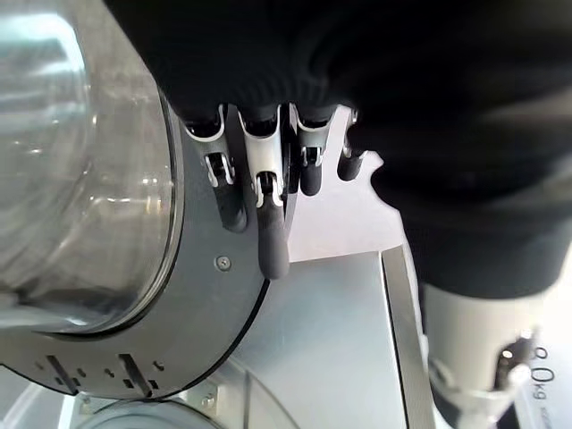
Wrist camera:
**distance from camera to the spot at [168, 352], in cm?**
Somewhere near 23.6cm.

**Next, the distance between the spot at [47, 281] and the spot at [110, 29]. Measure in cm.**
I'd say 16.1cm.

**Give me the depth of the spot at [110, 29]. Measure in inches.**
The depth is 6.3in.

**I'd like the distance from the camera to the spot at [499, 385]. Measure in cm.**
I'd estimate 8.3cm.

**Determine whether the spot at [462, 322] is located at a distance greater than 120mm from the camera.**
No.

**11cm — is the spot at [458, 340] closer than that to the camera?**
Yes.

